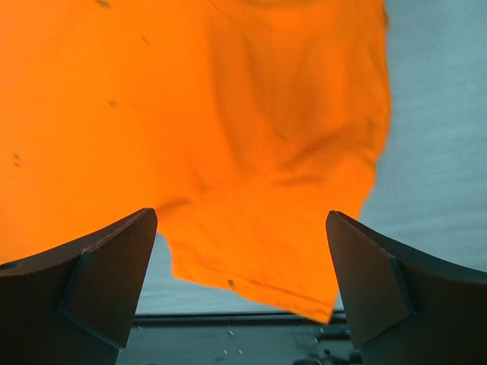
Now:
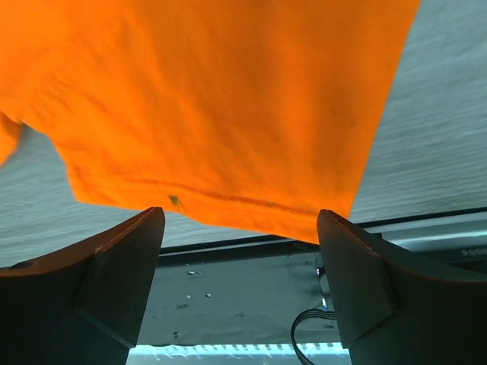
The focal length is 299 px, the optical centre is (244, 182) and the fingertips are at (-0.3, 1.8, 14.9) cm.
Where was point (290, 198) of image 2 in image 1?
[300, 289]
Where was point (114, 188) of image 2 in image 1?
[196, 271]
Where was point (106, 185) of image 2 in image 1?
[192, 269]
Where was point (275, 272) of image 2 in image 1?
[287, 338]
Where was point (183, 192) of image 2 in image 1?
[237, 278]
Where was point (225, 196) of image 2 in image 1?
[262, 284]
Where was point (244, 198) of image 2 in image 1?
[273, 286]
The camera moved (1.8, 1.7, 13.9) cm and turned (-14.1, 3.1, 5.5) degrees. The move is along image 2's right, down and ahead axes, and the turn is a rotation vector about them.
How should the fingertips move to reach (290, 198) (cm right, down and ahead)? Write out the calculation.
Same point in image 1: (300, 289)
Lens distortion: small
With the camera's turn undone = (300, 289) rotated by (14.1, -3.1, -5.5) degrees = (287, 206)
Shift in y = 206 - 198 = 8 px, too small to triangulate
Depth by eye ≈ 16.9 cm
Right of the camera = (x - centre x) × depth / focal length = (290 - 244) × 16.9 / 299 = 2.6 cm
Down from the camera = (y - centre y) × depth / focal length = (198 - 182) × 16.9 / 299 = 0.9 cm
From the fingertips = (right, down, depth) - fingertips = (2.6, 0.9, 16.9) - (-0.3, 1.8, 14.9) = (2.9, -0.9, 2.0) cm
Between the fingers? no
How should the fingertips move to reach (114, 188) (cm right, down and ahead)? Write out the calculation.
Same point in image 1: (196, 271)
Lens distortion: small
With the camera's turn undone = (196, 271) rotated by (14.1, -3.1, -5.5) degrees = (187, 200)
Shift in x = 187 - 114 = 73 px
Pixels from centre = 187 - 244 = -57 px
Depth = (focal length × move right - pixels from centre × move ahead) / shift = (299 × 1.8 - (-57) × 13.9) / 73 = (538.2 - (-792.3)) / 73 = 1330.5 / 73 = 18.2 cm
Right of the camera = (x - centre x) × depth / focal length = (114 - 244) × 18.2 / 299 = -7.9 cm
Down from the camera = (y - centre y) × depth / focal length = (188 - 182) × 18.2 / 299 = 0.4 cm
From the fingertips = (right, down, depth) - fingertips = (-7.9, 0.4, 18.2) - (-0.3, 1.8, 14.9) = (-7.6, -1.4, 3.3) cm
Between the fingers? no
